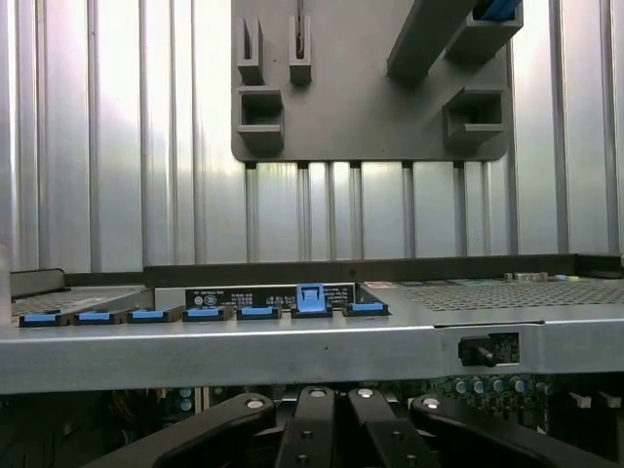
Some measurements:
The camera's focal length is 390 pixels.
From this vantage point, how far off is the open desktop computer case at [292, 355], in millimeters? Digits only. Answer: 121
From this vantage point, how far off is the ribbed aluminium table at [126, 146], in millimeters? Digits only. Answer: 292
From this vantage point, how far off is the point at [527, 208], in millimeters? Digits only. Answer: 291
From this vantage point, how far off is the flat grey plastic parts fixture at [371, 89], in millimeters? Digits only. Answer: 290
